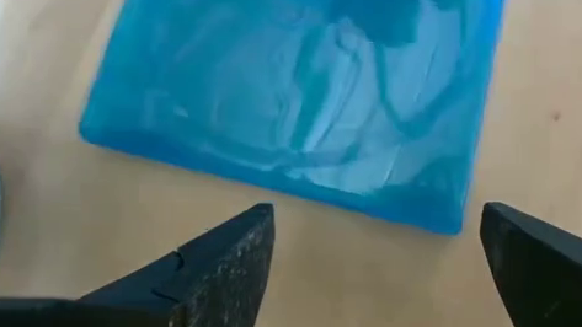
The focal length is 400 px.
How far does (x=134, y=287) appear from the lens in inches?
2.56

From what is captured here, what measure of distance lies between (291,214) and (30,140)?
0.111 metres

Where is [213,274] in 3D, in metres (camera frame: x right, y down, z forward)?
(-0.013, 0.019, 0.071)

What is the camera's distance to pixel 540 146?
0.396 feet

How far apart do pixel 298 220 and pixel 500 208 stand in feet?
0.212

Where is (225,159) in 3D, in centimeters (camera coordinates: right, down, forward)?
(-2.3, -0.2, 14.4)

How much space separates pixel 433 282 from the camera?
122 millimetres

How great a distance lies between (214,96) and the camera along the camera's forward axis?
14.9 cm

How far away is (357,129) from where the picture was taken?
13.5 cm

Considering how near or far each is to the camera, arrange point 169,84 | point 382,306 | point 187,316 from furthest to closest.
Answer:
point 169,84 → point 382,306 → point 187,316

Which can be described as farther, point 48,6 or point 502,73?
point 48,6

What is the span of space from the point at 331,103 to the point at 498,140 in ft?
0.188

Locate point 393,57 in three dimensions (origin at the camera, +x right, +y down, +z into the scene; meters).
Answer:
(0.036, -0.037, 0.136)

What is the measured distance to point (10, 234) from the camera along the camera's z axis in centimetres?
16.1

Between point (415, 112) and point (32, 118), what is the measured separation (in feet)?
0.492

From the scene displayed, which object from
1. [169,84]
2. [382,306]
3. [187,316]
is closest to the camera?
[187,316]

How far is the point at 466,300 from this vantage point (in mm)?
119

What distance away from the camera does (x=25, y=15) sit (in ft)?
0.590

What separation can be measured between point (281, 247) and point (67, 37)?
126 millimetres

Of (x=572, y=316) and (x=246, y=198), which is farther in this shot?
(x=246, y=198)

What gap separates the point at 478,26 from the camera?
13.0 centimetres

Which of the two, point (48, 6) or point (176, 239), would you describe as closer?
point (176, 239)

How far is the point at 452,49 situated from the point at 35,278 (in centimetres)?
17.1
